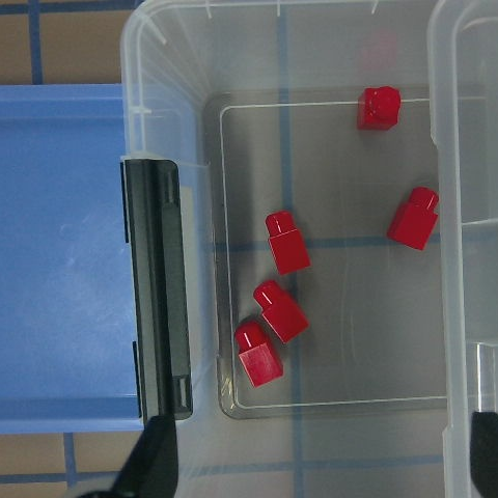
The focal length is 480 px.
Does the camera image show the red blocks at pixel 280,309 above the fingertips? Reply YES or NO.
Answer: YES
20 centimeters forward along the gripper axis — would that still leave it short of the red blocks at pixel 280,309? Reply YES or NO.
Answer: YES
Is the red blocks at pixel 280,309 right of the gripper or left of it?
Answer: left
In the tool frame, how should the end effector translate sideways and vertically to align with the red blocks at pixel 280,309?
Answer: 1.7 centimeters to the left; 3.2 centimeters down
